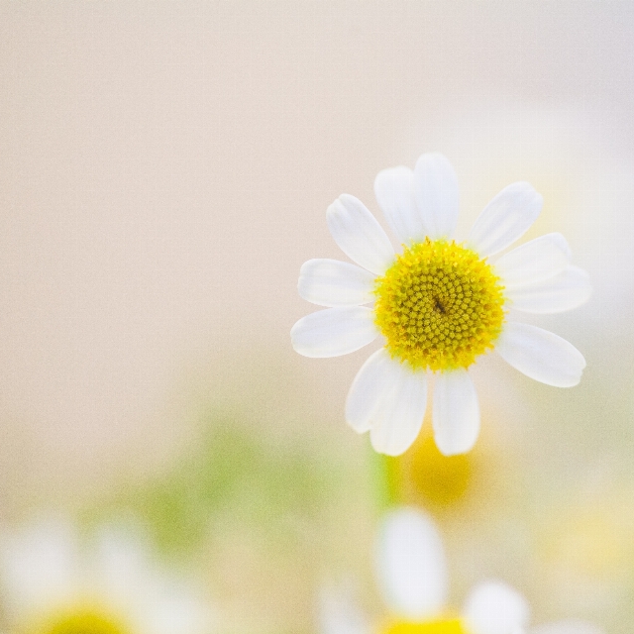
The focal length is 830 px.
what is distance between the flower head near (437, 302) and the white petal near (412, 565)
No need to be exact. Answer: 2 cm
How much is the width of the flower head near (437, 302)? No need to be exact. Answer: 2 cm
